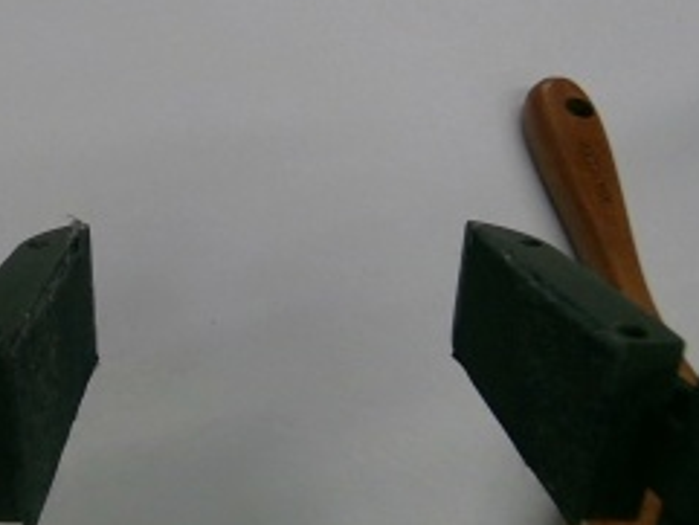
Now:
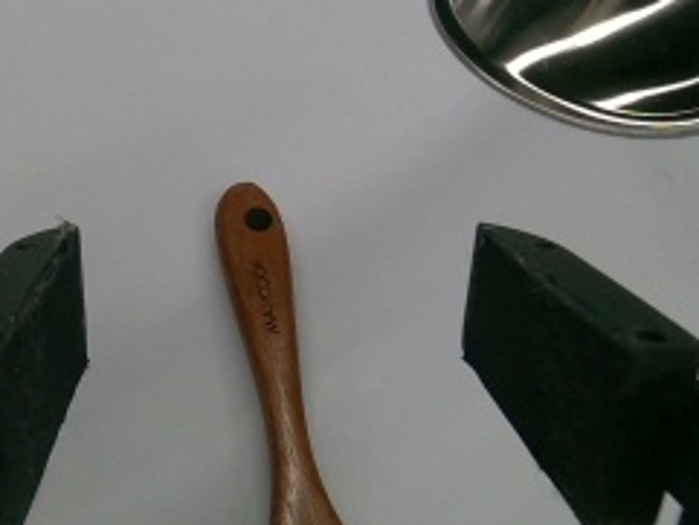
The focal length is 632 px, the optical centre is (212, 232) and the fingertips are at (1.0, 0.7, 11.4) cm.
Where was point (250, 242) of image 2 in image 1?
[574, 125]
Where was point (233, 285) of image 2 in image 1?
[552, 162]
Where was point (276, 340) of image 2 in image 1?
[611, 209]
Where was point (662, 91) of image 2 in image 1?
out of view
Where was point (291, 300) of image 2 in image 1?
[617, 178]
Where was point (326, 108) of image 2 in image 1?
[624, 37]
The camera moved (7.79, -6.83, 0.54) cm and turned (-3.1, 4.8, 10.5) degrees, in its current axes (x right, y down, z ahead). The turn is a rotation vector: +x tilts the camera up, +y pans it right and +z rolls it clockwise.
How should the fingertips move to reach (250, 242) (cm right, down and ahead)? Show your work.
Same point in image 1: (574, 125)
Lens distortion: small
Corrected for the turn = (574, 125) rotated by (3.1, -4.8, -10.5) degrees = (484, 37)
Disparity in x = 484 - 250 = 234 px
Pixels from centre = 484 - 212 = 272 px
Depth = (focal length * move right - pixels from centre * move ahead) / disparity = (632 * 7.79 - 272 * 0.54) / 234 = (4923.28 - 146.88) / 234 = 4776.4 / 234 = 20.4 cm
Right of the camera = (x - centre x) * depth / focal length = (250 - 212) * 20.4 / 632 = 1.2 cm
Down from the camera = (y - centre y) * depth / focal length = (242 - 232) * 20.4 / 632 = 0.3 cm
From the fingertips = (right, down, depth) - fingertips = (1.2, 0.3, 20.4) - (1.0, 0.7, 11.4) = (0.2, -0.4, 9.0) cm
Between the fingers? no
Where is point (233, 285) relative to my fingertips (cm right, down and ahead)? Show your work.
Same point in image 1: (552, 162)
Lens distortion: small
Corrected for the turn = (552, 162) rotated by (3.1, -4.8, -10.5) degrees = (469, 76)
Disparity in x = 469 - 233 = 236 px
Pixels from centre = 469 - 212 = 257 px
Depth = (focal length * move right - pixels from centre * move ahead) / disparity = (632 * 7.79 - 257 * 0.54) / 236 = (4923.28 - 138.78) / 236 = 4784.5 / 236 = 20.3 cm
Right of the camera = (x - centre x) * depth / focal length = (233 - 212) * 20.3 / 632 = 0.7 cm
Down from the camera = (y - centre y) * depth / focal length = (285 - 232) * 20.3 / 632 = 1.7 cm
From the fingertips = (right, down, depth) - fingertips = (0.7, 1.7, 20.3) - (1.0, 0.7, 11.4) = (-0.3, 1.0, 8.9) cm
Between the fingers? no
